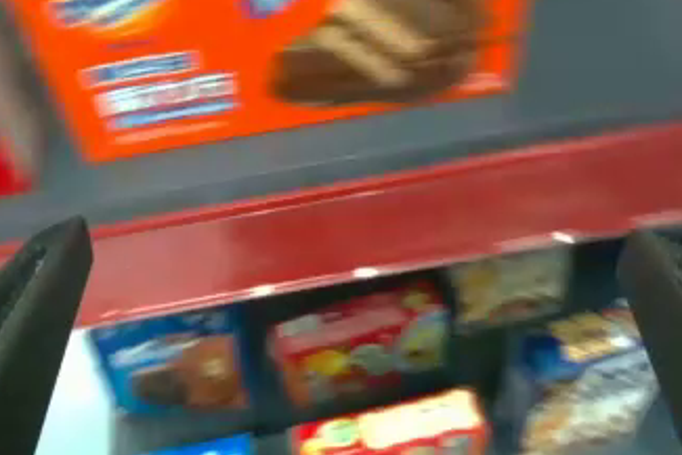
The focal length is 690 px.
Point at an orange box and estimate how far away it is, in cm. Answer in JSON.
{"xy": [231, 17], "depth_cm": 25.5}
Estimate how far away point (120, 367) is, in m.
0.665
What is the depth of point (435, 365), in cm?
69.2
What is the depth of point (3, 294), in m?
0.103
